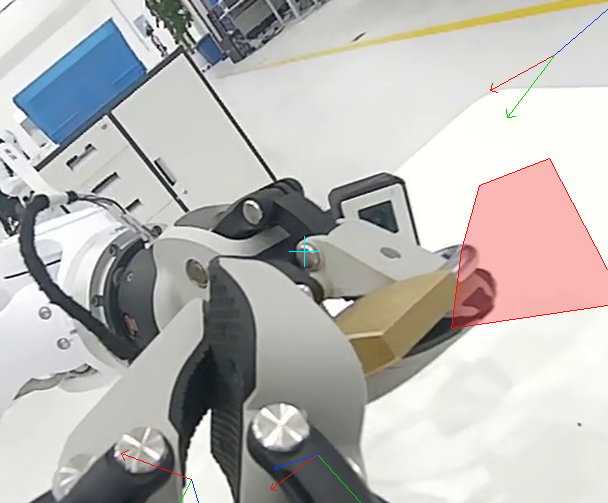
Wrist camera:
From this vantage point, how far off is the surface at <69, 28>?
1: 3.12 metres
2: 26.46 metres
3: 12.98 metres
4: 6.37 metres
4
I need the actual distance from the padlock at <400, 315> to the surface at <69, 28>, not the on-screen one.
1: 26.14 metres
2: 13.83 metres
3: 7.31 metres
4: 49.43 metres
3
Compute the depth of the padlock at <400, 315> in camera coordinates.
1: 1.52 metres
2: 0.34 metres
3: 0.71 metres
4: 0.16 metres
4
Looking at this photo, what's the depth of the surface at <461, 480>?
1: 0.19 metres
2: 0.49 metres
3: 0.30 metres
3
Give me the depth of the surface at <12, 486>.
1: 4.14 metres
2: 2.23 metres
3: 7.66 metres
2
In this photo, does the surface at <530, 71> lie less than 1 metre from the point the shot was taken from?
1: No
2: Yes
1
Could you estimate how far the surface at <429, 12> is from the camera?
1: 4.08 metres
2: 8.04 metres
1
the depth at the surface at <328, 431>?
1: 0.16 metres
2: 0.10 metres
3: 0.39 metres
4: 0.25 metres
2
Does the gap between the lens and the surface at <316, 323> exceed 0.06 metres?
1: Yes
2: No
1
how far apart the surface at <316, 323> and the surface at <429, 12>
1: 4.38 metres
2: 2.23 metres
1
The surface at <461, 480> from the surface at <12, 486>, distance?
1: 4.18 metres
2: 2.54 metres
2
